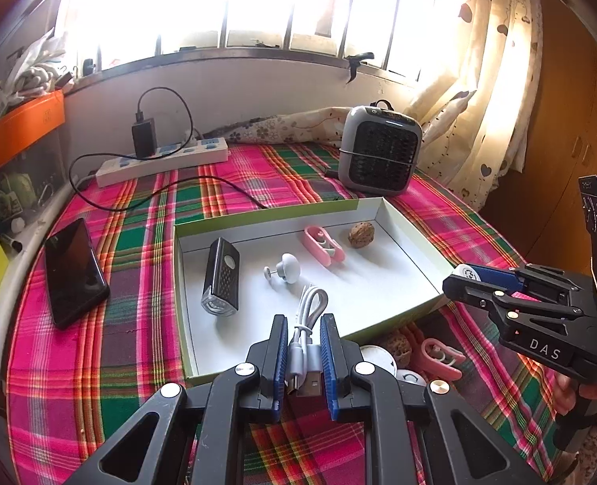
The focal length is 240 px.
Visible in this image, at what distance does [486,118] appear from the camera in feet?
1.906

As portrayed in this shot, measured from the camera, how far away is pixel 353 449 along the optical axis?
113 millimetres

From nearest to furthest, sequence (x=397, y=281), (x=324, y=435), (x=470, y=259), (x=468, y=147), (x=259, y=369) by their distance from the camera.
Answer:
(x=259, y=369) < (x=324, y=435) < (x=397, y=281) < (x=470, y=259) < (x=468, y=147)

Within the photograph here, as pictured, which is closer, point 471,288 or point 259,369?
point 259,369

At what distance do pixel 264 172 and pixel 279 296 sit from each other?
0.800 ft

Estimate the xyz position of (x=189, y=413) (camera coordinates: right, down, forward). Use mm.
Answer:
(-35, 52, 57)

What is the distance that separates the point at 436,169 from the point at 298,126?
511mm

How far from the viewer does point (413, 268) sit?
9.76 inches

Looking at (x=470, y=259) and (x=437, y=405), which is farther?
(x=470, y=259)

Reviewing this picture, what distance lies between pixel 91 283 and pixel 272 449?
0.705 feet

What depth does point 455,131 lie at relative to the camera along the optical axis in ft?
2.053

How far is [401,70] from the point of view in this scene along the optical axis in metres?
0.531

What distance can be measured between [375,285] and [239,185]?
23.5cm

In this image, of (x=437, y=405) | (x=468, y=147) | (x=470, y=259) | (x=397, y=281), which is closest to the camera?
(x=437, y=405)

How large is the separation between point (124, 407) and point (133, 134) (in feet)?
1.318

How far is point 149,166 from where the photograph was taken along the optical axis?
1.151 feet

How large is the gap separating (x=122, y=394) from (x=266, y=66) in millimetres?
584

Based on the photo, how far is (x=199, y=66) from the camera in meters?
0.377

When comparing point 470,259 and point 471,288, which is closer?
point 471,288

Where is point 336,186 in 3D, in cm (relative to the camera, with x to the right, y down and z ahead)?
(5.8, -8.7, 36.8)

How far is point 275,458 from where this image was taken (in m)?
0.106

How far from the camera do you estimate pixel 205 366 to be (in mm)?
146

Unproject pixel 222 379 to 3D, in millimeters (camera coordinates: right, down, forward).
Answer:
(-25, 44, 67)
